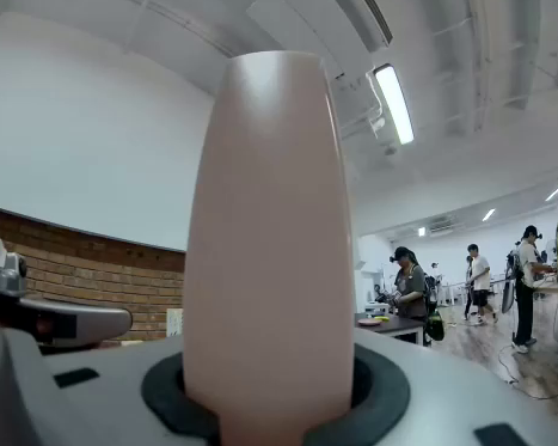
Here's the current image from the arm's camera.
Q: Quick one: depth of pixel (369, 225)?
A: Around 316.0 cm.
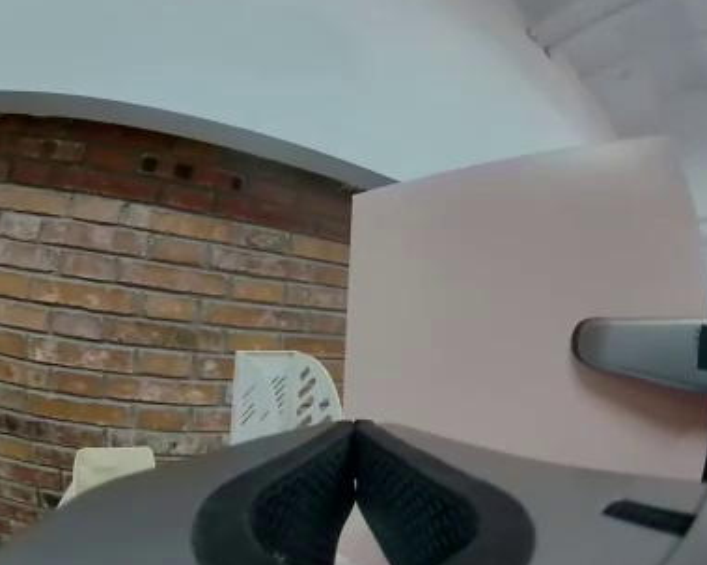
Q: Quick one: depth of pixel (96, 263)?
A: Around 43.6 cm.
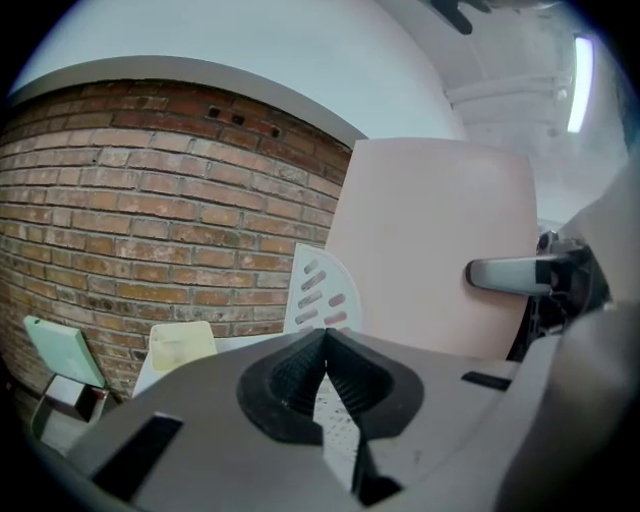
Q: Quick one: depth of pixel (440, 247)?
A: Around 11.9 cm.
